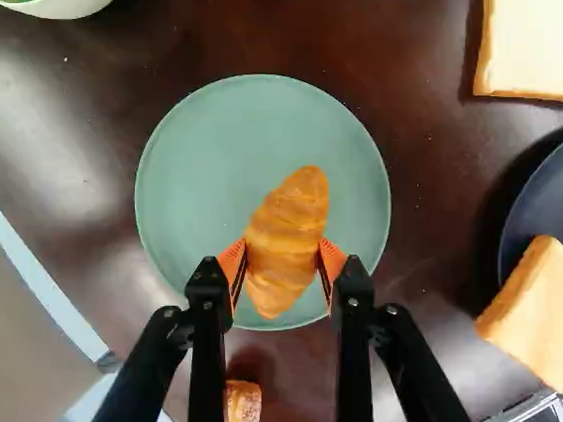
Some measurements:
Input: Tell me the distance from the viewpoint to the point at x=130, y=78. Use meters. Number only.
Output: 0.238
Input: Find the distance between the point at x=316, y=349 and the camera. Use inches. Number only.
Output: 10.6
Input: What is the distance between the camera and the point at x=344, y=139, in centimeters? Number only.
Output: 21.5
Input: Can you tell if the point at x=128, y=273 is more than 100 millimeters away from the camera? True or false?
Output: True.
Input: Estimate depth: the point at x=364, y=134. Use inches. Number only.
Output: 8.3
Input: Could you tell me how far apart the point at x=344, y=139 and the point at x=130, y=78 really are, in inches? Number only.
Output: 8.8
